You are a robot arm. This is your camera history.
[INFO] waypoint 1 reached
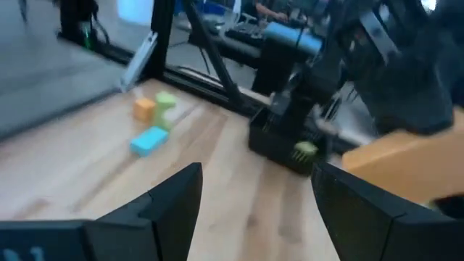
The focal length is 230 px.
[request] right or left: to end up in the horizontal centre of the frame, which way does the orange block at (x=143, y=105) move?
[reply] right
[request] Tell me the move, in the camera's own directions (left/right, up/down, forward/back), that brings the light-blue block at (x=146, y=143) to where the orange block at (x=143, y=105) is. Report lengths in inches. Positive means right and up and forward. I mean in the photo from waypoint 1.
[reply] (-1.0, +2.5, +2.3)
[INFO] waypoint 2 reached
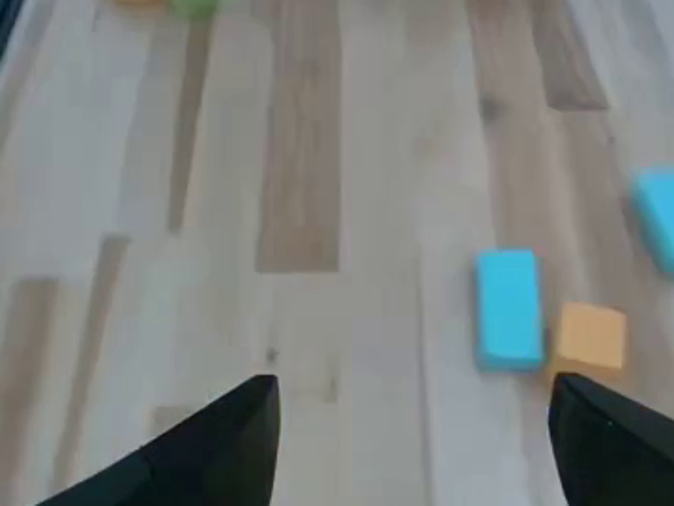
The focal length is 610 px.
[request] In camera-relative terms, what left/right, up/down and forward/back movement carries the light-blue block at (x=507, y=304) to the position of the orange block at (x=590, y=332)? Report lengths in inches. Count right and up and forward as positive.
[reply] (+1.3, -0.5, -0.9)
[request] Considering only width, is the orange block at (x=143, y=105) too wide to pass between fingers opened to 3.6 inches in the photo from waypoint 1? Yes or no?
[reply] No
